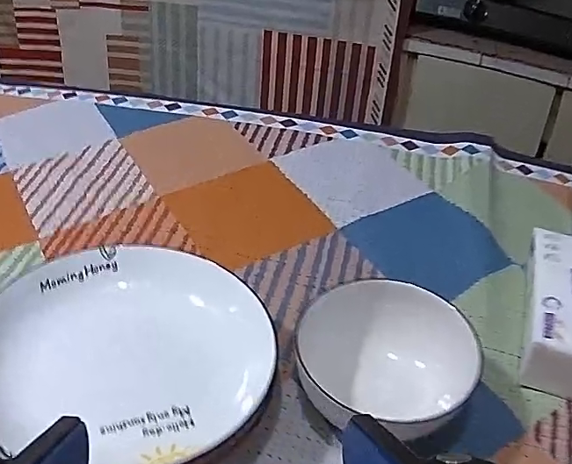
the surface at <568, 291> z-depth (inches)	17.9
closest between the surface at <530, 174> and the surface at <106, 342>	surface at <106, 342>
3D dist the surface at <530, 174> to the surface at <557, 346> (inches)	12.1
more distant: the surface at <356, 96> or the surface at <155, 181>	surface at <356, 96>
